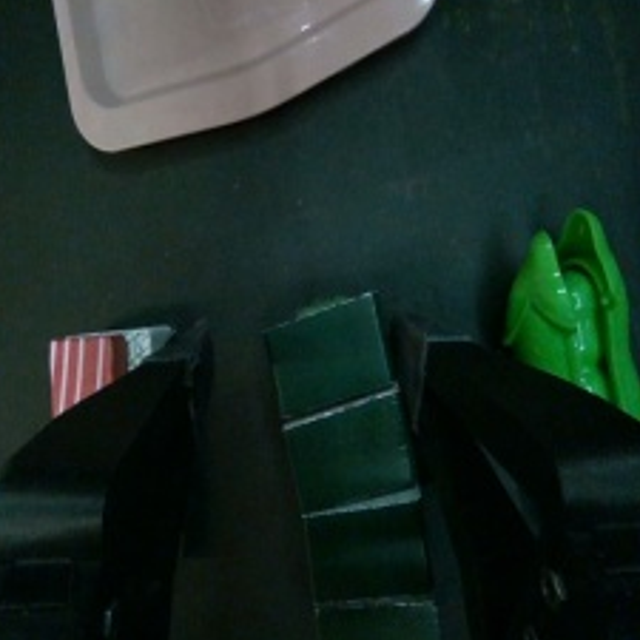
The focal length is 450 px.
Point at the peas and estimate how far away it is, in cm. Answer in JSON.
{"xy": [578, 305], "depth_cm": 13.9}
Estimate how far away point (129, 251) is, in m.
0.185
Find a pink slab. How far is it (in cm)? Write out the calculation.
Position in the image: (234, 24)
Edge pixels: (58, 36), (402, 36)
Apparent span = 402 - 58 = 344 px
Physical span ≈ 13.8 cm
Distance from the camera = focal length · physical span / apparent span = 450 · 13.8 / 344 = 18.1 cm
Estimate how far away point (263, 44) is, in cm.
17.6
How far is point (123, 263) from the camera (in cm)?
18.5
